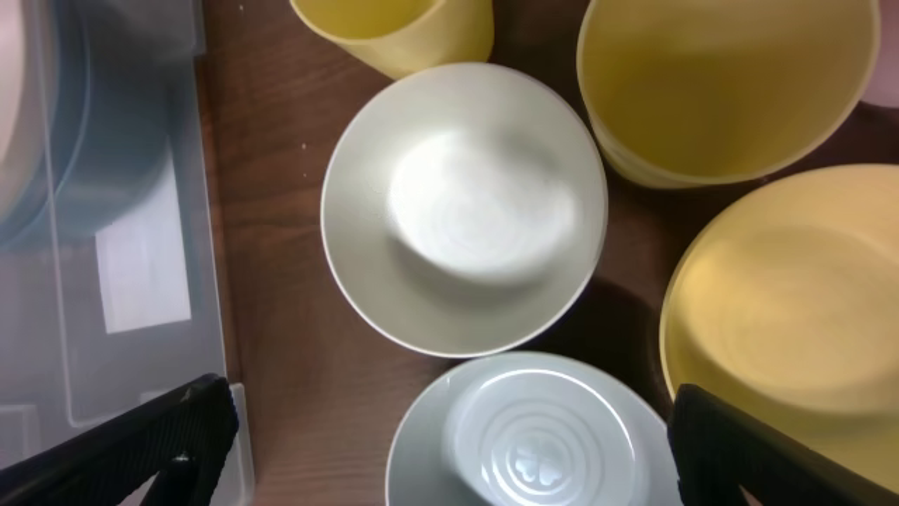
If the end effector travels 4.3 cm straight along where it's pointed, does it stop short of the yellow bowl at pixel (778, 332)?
yes

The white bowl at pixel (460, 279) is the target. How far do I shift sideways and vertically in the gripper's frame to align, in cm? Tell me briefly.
Shift 0.6 cm right and 3.6 cm down.

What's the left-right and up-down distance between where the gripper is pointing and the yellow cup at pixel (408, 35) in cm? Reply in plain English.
1.4 cm left and 7.4 cm up to line up with the yellow cup at pixel (408, 35).

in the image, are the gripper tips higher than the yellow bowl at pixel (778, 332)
No.

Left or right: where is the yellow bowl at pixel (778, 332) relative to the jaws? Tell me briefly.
I'm going with right.

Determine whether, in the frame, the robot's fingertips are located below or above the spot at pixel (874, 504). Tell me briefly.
The robot's fingertips appear above the spot at pixel (874, 504) in the frame.

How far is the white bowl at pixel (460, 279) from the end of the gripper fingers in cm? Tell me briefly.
Something like 13.6 cm.

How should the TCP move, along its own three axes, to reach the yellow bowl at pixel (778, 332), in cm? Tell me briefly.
Go 13.9 cm right, 3.8 cm down and 8.7 cm forward.

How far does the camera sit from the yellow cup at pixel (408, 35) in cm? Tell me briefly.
Roughly 15.7 cm from the viewpoint.

